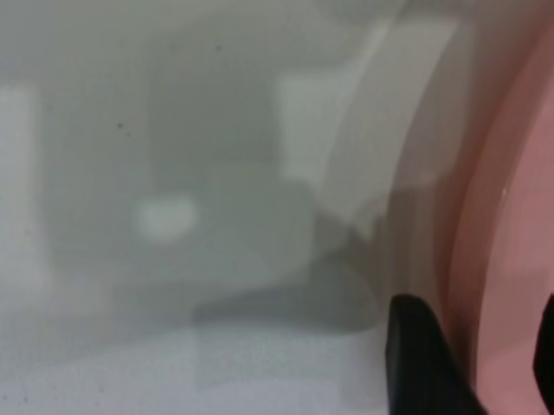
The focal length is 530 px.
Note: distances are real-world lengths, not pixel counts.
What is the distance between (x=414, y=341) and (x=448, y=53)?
0.062m

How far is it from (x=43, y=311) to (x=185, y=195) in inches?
1.35

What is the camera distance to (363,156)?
0.116 metres

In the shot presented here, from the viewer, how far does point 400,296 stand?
129 mm

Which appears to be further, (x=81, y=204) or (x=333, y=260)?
(x=333, y=260)

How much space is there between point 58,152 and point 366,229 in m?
0.066

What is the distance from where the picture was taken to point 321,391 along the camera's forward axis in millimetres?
128

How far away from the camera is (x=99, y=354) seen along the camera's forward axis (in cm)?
10.7

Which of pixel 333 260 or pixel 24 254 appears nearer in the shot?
pixel 24 254

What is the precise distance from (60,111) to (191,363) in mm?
58

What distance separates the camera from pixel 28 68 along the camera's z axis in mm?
92

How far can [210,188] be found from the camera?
10.7 cm

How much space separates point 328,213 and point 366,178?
0.012 metres

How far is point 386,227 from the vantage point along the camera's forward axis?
0.123 metres

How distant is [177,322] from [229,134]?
0.041 m

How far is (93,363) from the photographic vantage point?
0.351ft

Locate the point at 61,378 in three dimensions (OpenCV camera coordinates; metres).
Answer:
(-0.043, 0.032, 0.105)

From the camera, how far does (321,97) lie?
0.361ft

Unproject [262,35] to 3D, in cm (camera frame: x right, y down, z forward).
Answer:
(-0.4, -3.5, 10.3)

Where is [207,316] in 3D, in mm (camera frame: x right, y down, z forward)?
(-16, 22, 113)
